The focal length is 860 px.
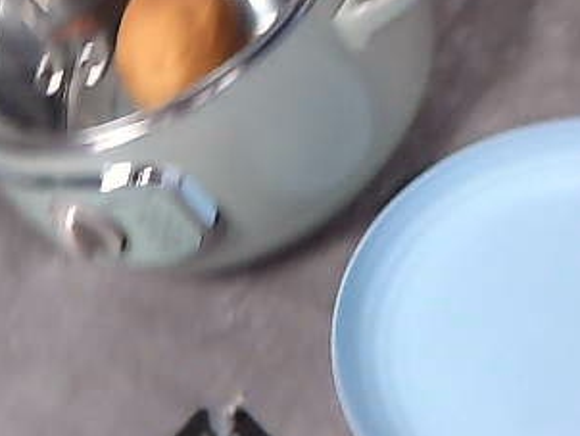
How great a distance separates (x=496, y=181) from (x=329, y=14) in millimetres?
121

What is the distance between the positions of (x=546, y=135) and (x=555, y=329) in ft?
0.309

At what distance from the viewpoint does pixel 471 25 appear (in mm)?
505

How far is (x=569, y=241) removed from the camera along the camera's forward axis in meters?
0.407

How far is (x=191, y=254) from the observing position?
0.420 metres

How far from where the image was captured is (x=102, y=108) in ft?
1.660

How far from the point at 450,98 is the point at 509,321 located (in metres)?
0.141

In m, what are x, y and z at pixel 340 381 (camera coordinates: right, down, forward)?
(0.023, 0.074, 0.390)

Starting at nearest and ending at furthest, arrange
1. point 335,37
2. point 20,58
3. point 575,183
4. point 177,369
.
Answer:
1. point 335,37
2. point 575,183
3. point 177,369
4. point 20,58

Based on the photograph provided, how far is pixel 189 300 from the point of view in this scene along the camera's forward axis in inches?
18.73

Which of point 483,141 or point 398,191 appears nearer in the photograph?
point 483,141

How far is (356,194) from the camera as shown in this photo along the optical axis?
44.0 cm

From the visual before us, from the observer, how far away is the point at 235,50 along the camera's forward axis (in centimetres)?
46.8

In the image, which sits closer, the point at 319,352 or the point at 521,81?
the point at 319,352

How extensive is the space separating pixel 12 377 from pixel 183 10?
23.1cm

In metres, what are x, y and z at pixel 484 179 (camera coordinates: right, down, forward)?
(0.094, -0.018, 0.430)

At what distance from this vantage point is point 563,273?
0.400 meters

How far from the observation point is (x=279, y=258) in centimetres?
46.9

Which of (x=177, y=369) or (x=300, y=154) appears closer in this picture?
(x=300, y=154)

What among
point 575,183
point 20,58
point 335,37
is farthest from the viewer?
point 20,58

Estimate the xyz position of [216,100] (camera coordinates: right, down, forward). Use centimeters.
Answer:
(-3.1, -4.9, 36.1)

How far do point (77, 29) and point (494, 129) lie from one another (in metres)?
0.248

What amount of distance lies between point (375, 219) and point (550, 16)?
0.520 feet
